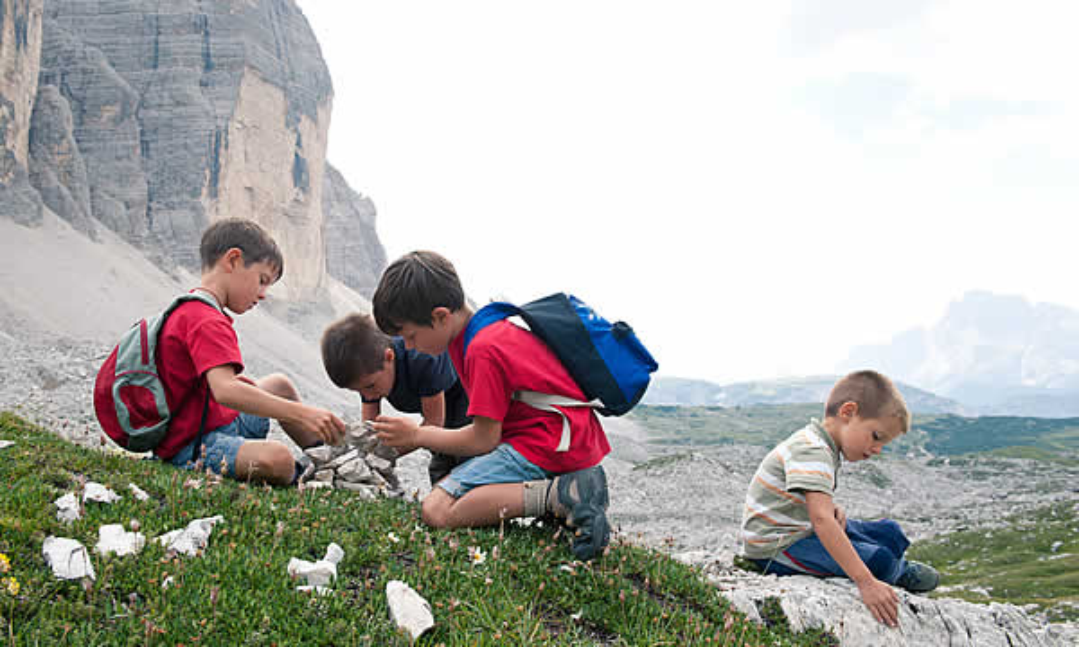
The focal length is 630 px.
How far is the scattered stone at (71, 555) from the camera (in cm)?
401.8
